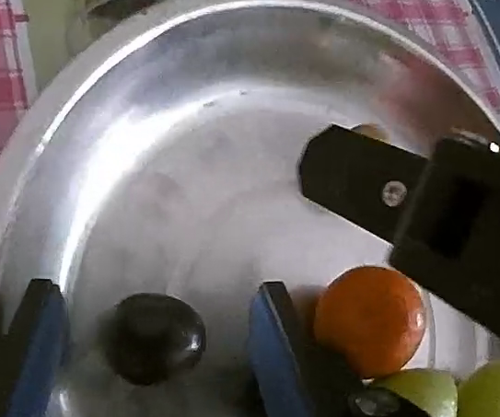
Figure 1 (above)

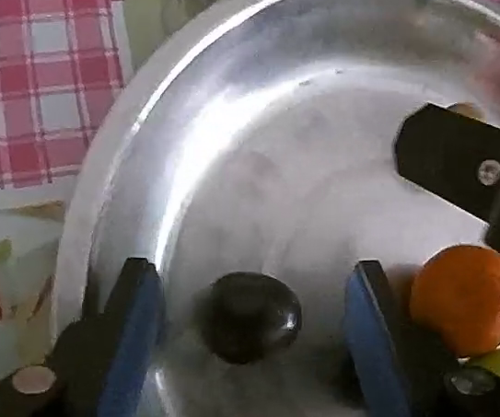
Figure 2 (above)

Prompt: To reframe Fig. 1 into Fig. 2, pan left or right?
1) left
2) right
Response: 1) left

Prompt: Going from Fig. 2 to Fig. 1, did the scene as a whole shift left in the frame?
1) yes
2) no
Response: 1) yes

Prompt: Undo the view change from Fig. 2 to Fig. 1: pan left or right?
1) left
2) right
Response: 1) left

